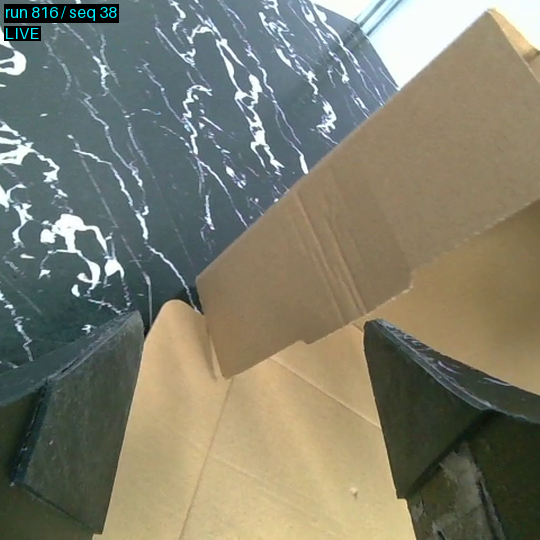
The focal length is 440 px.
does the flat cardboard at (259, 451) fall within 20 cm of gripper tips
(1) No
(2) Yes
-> (2)
